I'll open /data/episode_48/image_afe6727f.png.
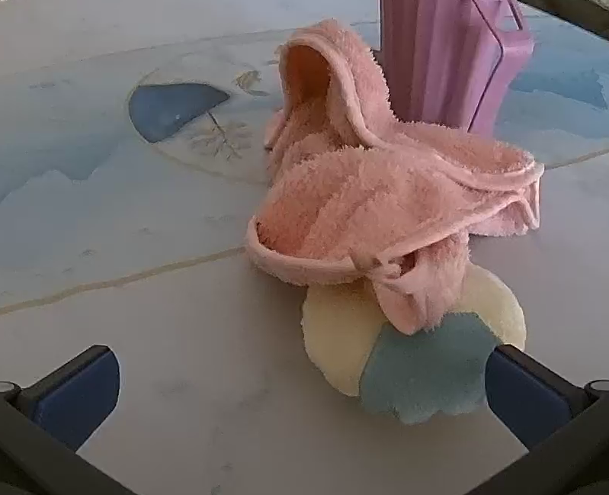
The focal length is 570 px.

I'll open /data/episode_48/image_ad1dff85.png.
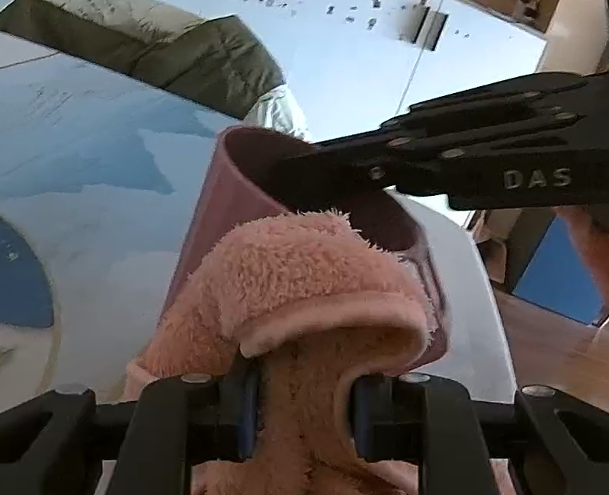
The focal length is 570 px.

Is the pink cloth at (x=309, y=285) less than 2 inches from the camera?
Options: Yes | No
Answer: No
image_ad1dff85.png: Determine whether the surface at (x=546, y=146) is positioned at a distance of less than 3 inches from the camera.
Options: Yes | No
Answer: No
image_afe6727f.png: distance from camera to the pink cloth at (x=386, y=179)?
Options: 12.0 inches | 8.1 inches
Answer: 8.1 inches
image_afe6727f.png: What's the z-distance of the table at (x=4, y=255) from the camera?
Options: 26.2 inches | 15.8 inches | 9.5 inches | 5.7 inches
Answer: 9.5 inches
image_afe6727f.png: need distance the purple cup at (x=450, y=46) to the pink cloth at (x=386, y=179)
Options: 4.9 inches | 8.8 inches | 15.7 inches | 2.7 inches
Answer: 4.9 inches
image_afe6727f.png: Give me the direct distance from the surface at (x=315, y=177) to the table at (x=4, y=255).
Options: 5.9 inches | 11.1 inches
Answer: 5.9 inches
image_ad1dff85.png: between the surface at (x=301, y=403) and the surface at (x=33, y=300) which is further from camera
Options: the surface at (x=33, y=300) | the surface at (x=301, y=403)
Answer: the surface at (x=33, y=300)
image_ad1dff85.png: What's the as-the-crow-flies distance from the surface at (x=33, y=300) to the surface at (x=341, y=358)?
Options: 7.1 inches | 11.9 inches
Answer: 7.1 inches
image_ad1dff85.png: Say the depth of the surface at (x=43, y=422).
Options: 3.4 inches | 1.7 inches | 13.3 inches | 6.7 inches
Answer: 3.4 inches
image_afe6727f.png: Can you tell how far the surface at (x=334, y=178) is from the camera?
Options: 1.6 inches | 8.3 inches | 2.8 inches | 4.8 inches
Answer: 8.3 inches
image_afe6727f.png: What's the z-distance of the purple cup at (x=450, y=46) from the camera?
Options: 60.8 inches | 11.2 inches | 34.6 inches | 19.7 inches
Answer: 11.2 inches
